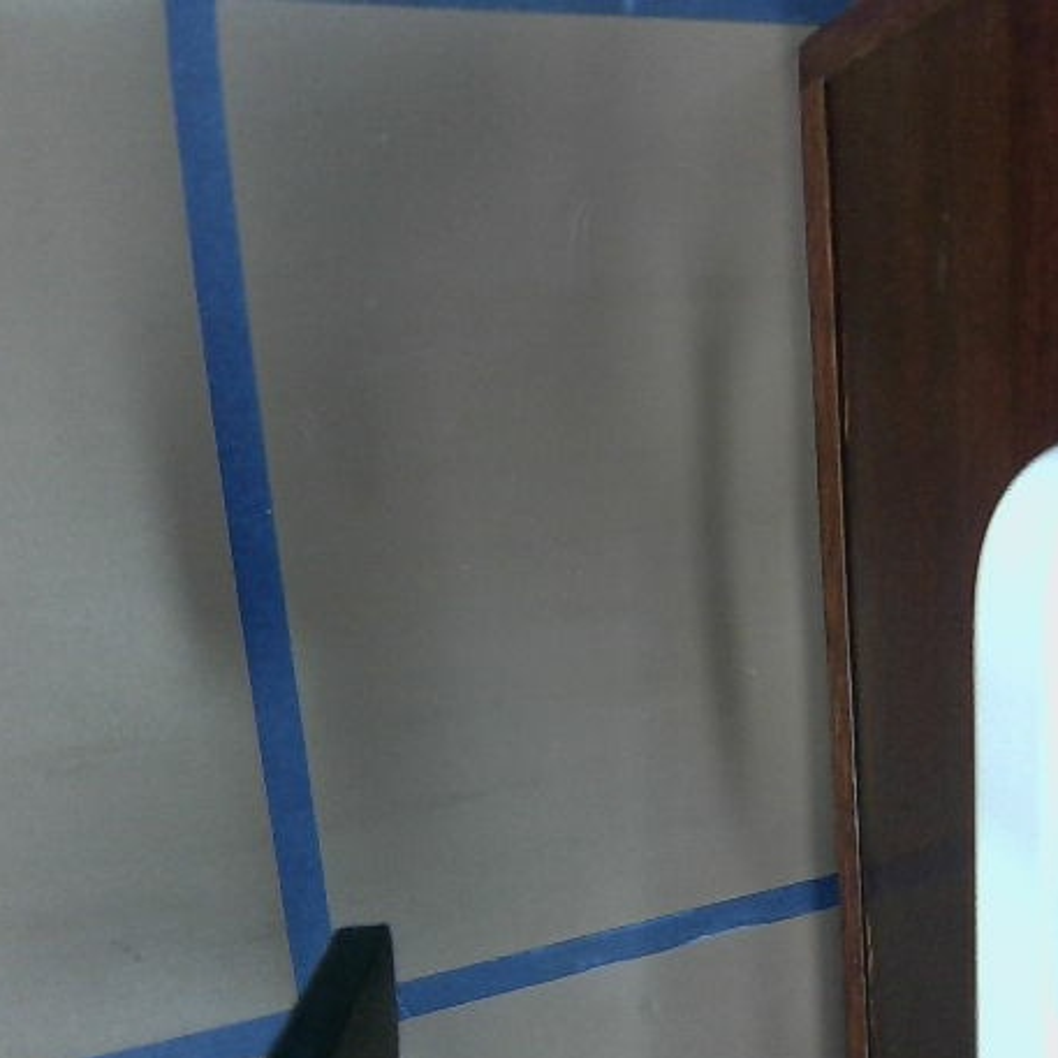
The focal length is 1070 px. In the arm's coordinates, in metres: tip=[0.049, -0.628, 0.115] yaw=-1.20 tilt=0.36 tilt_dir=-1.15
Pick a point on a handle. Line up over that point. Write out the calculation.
Handle: at (1056, 526)
Going straight down, the gripper lands at: (518, 749)
Gap right in the image ≈ 0.030 m
Gap up in the image ≈ 0.062 m
Image right, in the arm's axes = (cos(yaw), sin(yaw)) = (cos(-1.20), sin(-1.20)) = (0.362, -0.932)
Image up, in the arm's axes = (-sin(yaw), cos(yaw)) = (0.932, 0.362)
Move = gap right * image right + gap up * image up = 0.030 * (0.362, -0.932) + 0.062 * (0.932, 0.362) = (0.069, -0.006) m
Goal = tip + move = (0.049, -0.628) + (0.069, -0.006) = (0.118, -0.634) m
Distance to move = sqrt(0.069^2 + (-0.006)^2) = 0.069 m
Already lined up (within 0.02 m)? 0.069 >= 0.02, so no
